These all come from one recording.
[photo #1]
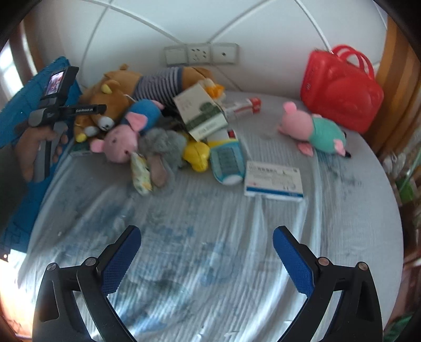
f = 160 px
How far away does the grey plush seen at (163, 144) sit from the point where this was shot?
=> around 11.9 inches
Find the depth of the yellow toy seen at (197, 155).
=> around 12.0 inches
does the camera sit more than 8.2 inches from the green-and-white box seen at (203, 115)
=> yes
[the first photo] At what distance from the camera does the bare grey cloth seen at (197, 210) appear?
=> around 11.7 inches
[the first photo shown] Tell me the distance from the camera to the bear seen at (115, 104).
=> around 12.8 inches
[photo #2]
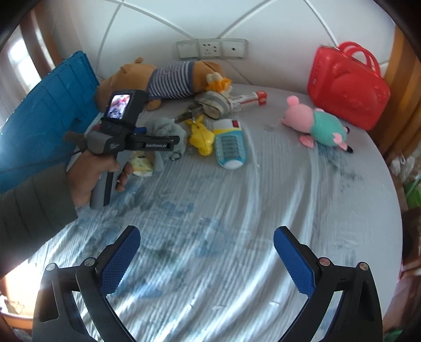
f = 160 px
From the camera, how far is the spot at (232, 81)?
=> around 22.4 inches
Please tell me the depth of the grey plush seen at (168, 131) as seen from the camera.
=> around 13.6 inches
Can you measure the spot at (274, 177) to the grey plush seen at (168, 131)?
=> around 10.1 inches
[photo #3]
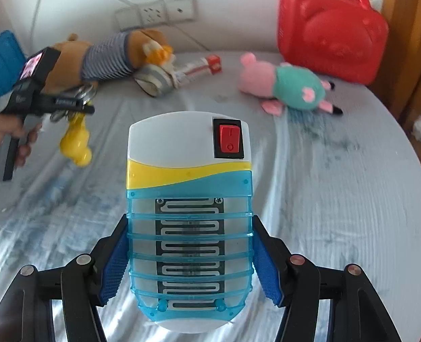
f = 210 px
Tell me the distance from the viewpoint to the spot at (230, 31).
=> around 21.2 inches
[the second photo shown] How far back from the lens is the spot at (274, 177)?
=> around 13.1 inches
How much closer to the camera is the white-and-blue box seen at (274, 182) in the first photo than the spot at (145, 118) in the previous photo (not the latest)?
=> 7.0 inches
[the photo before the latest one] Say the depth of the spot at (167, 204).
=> around 12.9 inches
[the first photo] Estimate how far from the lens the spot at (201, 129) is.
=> around 12.2 inches
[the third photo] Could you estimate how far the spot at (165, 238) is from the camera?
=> around 4.0 inches
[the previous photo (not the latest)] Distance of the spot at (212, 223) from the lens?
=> around 11.8 inches
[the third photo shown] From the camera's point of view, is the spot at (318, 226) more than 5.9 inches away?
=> yes
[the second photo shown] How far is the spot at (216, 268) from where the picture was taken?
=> around 10.1 inches
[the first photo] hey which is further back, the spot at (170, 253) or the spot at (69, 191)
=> the spot at (69, 191)
